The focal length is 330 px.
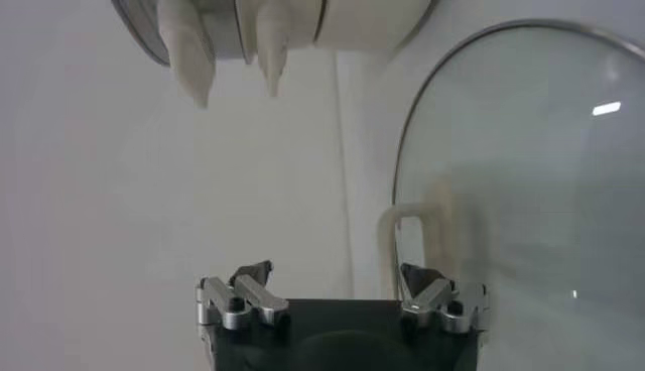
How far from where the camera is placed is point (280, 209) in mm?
572

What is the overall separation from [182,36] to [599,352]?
0.957 feet

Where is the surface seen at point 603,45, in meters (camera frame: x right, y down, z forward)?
(0.118, -0.060, 0.139)

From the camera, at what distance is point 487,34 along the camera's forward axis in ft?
0.653

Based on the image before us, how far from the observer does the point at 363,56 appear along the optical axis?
0.424 meters

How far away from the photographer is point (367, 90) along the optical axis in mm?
418

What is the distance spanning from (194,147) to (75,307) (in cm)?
31.8

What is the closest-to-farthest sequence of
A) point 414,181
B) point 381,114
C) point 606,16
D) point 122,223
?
point 606,16 < point 414,181 < point 381,114 < point 122,223

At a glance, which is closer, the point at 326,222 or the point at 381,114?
the point at 381,114

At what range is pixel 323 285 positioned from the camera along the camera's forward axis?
0.584 m

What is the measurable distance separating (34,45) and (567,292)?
0.722 m

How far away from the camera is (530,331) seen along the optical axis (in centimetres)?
19.4

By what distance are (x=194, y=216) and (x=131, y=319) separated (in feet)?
0.639

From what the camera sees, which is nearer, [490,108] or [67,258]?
[490,108]

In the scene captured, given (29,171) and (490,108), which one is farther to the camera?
(29,171)

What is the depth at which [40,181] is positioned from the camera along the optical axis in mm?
516

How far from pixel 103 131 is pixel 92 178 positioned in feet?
0.256

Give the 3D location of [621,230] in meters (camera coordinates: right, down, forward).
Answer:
(0.127, 0.019, 0.140)

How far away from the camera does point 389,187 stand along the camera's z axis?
0.380 m

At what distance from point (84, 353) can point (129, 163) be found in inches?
12.31

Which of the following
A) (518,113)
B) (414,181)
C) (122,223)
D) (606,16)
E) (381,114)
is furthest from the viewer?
(122,223)

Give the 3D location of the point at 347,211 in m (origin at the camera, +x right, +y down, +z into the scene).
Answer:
(0.040, 0.042, 0.580)

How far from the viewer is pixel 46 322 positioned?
519 mm
